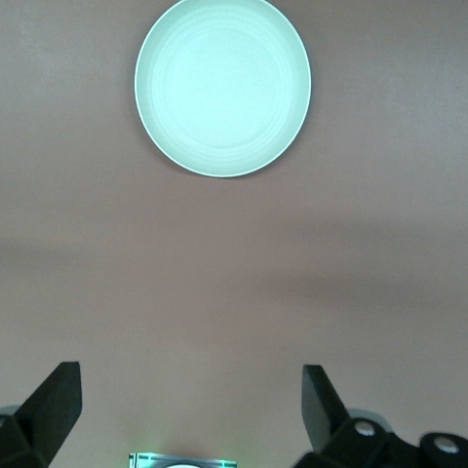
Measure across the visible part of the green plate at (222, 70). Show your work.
Actual span ~ 22.7 cm
Opposite edges: (135, 88), (310, 88)
Span in pixels = 310 - 135 = 175 px
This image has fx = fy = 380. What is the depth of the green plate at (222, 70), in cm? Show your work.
Depth = focal length * actual span / span in pixels = 380 * 22.7 / 175 = 49.3 cm
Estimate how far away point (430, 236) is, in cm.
56.0
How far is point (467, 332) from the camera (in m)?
0.604
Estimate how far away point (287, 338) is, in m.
0.607
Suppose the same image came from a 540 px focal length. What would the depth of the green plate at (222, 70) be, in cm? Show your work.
Depth = focal length * actual span / span in pixels = 540 * 22.7 / 175 = 70.0 cm
